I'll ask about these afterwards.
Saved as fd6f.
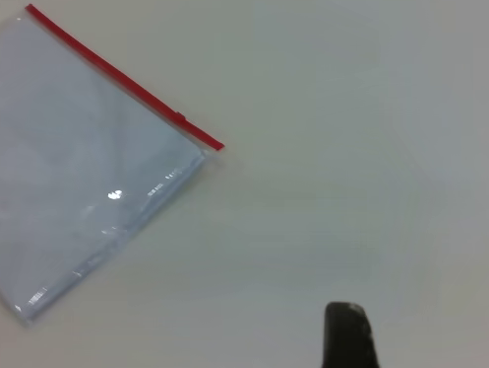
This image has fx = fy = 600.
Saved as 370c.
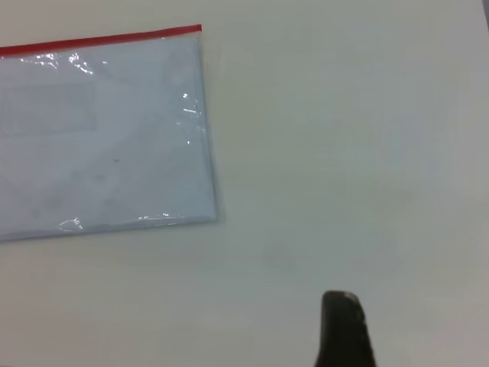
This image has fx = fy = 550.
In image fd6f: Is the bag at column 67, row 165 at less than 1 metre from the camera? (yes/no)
yes
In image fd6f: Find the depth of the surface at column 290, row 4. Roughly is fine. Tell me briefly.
I'd estimate 0.70 metres.
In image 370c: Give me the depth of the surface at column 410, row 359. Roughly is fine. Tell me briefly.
Roughly 0.46 metres from the viewpoint.
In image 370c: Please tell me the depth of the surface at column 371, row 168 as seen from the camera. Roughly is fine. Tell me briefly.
It's about 0.56 metres away.
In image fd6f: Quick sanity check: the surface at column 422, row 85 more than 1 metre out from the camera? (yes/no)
no
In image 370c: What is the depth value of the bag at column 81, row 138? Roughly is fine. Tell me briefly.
Approximately 0.55 metres.
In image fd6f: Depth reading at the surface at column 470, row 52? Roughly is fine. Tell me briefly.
It's 0.66 metres away.
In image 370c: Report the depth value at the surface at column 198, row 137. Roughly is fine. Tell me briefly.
Roughly 0.56 metres from the viewpoint.
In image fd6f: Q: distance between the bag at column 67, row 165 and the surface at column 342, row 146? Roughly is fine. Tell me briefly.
Roughly 0.27 metres.
